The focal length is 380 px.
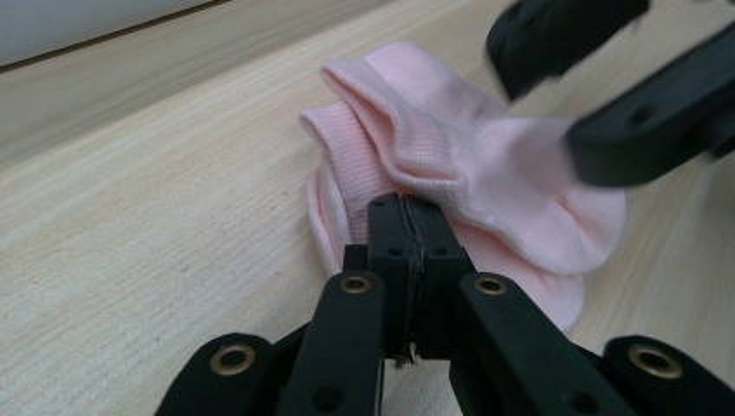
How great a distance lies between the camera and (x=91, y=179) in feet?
0.38

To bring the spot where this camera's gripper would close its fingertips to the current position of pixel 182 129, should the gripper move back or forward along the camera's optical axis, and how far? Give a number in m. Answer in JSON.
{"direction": "forward", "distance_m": 0.020}

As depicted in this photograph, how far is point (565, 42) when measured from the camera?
0.09m

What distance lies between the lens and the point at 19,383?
0.09 m

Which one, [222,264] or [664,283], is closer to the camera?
[222,264]

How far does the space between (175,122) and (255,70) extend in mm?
42

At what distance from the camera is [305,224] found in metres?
0.12

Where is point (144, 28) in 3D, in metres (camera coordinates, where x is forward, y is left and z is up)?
(0.159, 0.095, 0.077)

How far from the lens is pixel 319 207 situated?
0.12 m

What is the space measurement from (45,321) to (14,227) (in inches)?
1.23

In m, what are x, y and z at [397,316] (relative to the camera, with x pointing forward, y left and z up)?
(0.073, -0.006, -0.021)

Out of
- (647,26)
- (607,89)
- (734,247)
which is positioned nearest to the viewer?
(734,247)

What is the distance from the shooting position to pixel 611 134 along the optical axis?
0.07m

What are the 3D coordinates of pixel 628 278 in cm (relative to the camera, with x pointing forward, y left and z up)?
(13.2, -9.2, -2.5)

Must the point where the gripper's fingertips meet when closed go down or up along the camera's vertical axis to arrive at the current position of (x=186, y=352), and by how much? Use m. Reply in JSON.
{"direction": "down", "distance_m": 0.029}

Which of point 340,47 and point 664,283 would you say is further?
point 340,47

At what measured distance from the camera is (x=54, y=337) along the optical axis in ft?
0.30

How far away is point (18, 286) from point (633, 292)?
0.607 feet

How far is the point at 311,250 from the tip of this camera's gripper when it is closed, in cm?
2.8

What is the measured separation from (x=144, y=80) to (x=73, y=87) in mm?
23

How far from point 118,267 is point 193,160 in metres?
0.04

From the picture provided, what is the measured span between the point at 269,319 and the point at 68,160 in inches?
3.29

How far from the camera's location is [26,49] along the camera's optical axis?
0.13 m

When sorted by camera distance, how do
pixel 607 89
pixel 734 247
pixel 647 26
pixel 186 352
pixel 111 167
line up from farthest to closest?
pixel 647 26, pixel 607 89, pixel 734 247, pixel 111 167, pixel 186 352

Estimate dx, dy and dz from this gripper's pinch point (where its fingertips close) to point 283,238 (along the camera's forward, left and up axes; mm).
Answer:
(3, 36, -2)

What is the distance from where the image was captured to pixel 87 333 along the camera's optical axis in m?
0.09

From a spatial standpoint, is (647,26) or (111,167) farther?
(647,26)
